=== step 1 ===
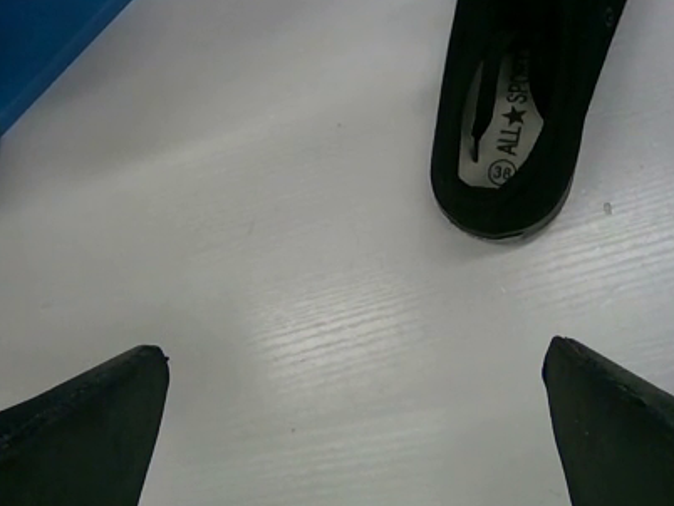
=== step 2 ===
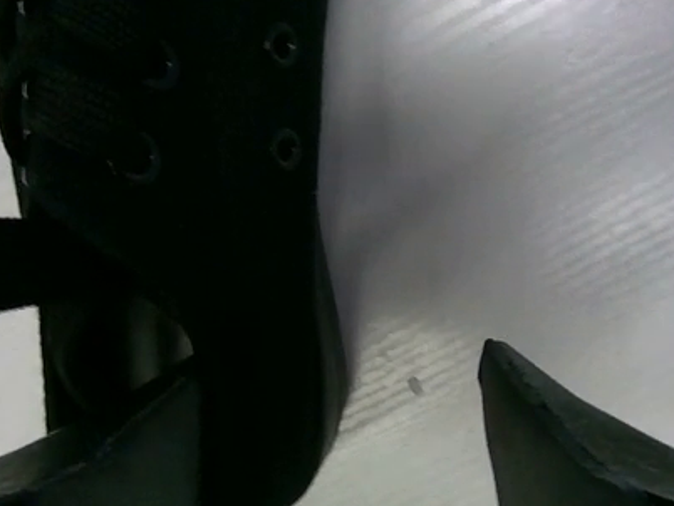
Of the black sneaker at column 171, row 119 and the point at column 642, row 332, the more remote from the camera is the point at column 642, row 332.
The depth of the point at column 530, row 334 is 0.18 meters.
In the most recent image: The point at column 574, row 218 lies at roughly 0.17 meters from the camera.
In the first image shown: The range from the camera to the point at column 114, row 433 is 0.12 meters.
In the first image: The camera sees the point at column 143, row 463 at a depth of 0.14 meters.
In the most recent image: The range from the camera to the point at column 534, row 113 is 0.16 meters.
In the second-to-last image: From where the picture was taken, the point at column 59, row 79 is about 0.41 meters away.
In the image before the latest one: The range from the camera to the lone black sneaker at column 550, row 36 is 0.27 meters.
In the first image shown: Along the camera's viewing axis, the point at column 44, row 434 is 0.10 meters out.
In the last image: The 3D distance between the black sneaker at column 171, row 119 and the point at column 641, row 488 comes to 0.09 meters.
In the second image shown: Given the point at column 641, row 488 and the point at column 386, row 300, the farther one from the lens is the point at column 386, row 300.
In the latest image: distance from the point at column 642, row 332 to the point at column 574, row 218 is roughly 0.04 meters
